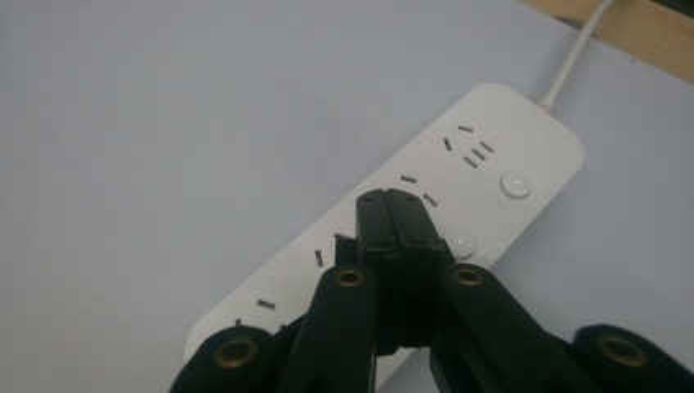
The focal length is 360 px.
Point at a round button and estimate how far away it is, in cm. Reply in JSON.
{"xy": [516, 184], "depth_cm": 16.4}
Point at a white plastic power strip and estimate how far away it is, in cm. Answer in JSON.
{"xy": [493, 159], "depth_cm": 17.1}
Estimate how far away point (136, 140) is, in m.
0.212
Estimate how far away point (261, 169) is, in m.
0.204
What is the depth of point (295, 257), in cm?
15.1
